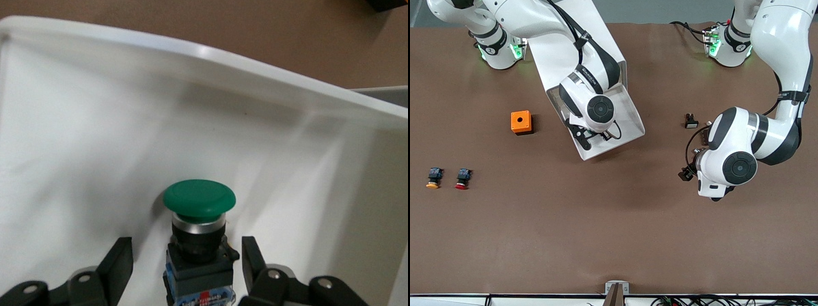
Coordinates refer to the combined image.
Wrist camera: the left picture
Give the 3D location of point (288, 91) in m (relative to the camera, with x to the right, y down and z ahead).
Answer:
(0.038, -0.028, 0.120)

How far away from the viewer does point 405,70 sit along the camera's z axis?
1.009 feet

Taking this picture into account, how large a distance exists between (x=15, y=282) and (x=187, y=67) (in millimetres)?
139

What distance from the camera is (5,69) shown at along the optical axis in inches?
4.55

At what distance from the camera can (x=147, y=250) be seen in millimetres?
158

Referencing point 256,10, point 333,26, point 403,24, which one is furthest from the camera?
point 403,24

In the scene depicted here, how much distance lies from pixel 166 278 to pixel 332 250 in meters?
0.12

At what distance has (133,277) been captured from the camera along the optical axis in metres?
0.16

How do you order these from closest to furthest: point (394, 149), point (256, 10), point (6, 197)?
1. point (6, 197)
2. point (394, 149)
3. point (256, 10)

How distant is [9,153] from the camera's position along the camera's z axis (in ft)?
0.41

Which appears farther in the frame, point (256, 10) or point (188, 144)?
point (256, 10)

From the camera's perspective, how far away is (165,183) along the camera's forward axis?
154mm

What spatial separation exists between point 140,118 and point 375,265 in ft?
0.54

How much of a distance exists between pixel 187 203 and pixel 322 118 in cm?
11.1

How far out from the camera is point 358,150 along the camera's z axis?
0.18 metres

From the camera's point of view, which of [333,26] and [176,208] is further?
[333,26]

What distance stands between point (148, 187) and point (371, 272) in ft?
0.47

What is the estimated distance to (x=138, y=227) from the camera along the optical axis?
0.505 feet

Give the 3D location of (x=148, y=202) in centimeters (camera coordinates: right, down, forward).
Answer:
(-3.2, 2.9, 15.3)

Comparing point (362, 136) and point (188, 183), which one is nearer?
point (188, 183)

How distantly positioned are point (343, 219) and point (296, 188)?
38mm

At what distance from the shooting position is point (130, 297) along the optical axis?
6.32 inches

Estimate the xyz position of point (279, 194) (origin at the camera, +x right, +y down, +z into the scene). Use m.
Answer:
(0.052, 0.028, 0.182)
